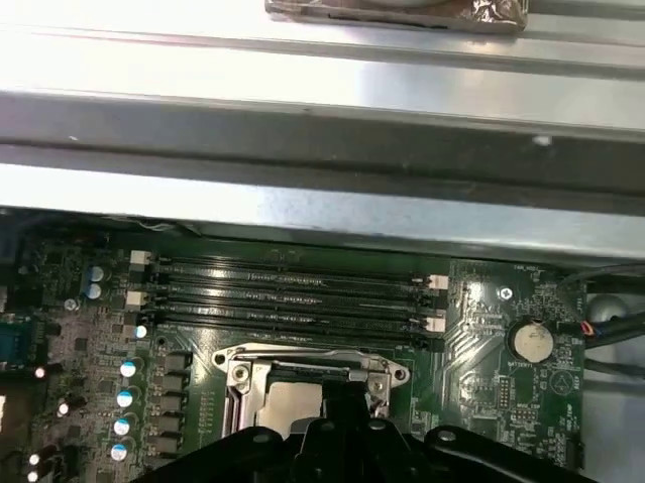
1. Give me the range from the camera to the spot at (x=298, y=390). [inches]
Its depth is about 7.8 in.
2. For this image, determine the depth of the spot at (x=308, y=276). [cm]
Roughly 21.0 cm from the viewpoint.
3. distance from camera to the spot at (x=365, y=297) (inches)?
I'd say 8.2 in.
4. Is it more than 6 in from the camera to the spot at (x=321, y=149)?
Nope.
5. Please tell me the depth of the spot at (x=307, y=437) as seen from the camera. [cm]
I'd say 10.6 cm.
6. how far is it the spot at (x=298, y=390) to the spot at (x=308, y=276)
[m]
They're about 0.057 m apart.
